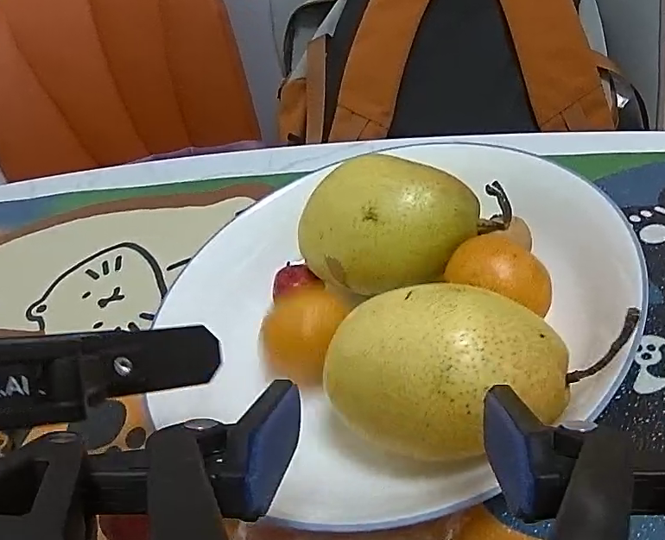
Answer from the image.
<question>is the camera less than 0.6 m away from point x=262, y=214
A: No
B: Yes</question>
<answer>B</answer>
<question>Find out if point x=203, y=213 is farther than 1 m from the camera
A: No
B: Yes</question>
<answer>A</answer>
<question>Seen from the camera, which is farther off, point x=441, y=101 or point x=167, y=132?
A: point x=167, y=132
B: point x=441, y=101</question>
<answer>A</answer>
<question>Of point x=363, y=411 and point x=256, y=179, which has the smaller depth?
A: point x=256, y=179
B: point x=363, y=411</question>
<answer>B</answer>
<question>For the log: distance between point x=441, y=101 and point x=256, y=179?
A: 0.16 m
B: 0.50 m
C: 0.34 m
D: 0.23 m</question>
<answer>D</answer>
